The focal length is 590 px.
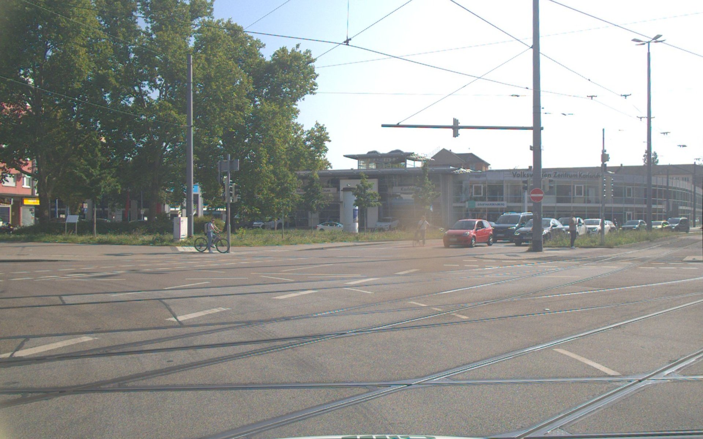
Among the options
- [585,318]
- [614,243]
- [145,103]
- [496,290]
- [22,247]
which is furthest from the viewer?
[145,103]

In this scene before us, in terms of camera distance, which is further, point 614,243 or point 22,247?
point 614,243

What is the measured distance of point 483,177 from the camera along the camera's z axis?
75.5 meters

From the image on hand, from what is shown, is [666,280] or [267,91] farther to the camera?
[267,91]

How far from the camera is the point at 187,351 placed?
22.6ft

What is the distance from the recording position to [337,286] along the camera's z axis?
13.0 meters

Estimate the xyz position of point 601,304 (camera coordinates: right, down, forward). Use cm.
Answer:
(434, 149, 1050)

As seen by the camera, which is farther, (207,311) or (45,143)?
(45,143)

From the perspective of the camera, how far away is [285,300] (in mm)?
10653

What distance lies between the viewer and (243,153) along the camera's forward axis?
5030 cm

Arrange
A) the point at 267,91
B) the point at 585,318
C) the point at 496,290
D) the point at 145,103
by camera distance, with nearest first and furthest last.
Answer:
the point at 585,318 → the point at 496,290 → the point at 145,103 → the point at 267,91

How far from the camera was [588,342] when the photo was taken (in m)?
7.16

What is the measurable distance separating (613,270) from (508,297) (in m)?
7.31

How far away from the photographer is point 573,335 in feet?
25.4

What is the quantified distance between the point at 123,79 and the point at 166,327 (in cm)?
3762

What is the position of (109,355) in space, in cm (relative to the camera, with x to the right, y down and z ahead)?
(-270, 145, 645)

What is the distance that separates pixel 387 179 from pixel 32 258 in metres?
59.1

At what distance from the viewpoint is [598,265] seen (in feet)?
60.8

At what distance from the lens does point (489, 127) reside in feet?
90.7

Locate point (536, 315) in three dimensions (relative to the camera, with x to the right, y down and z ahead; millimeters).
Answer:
(2798, 1483, 9244)

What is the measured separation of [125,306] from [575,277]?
1087 centimetres

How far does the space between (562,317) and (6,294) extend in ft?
33.9

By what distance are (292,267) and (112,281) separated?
5.42 metres
